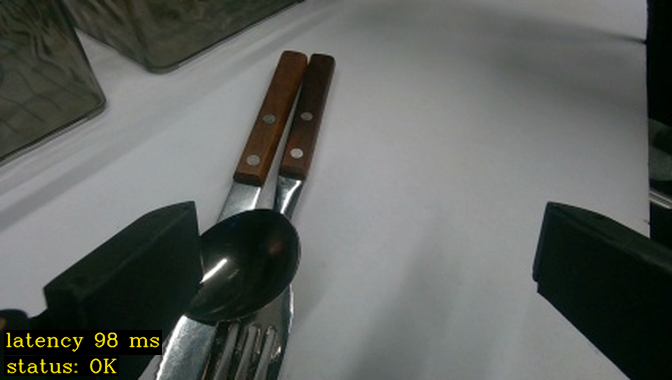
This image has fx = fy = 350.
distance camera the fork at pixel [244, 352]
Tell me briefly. Depth: 4.3 in.
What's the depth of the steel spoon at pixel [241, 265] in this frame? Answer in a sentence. I'd say 4.6 in.
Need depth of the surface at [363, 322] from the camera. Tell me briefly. 5.0 in.
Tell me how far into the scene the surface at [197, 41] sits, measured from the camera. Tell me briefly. Depth: 8.1 in.
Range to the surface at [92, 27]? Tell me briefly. Estimated at 7.9 in.
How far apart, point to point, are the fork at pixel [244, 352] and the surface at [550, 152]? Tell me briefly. roughly 7.8 in
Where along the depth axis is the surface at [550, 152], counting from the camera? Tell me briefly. About 8.0 in.
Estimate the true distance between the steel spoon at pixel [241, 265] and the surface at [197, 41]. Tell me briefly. Looks like 6.1 in.
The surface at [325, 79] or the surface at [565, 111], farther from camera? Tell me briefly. Probably the surface at [565, 111].
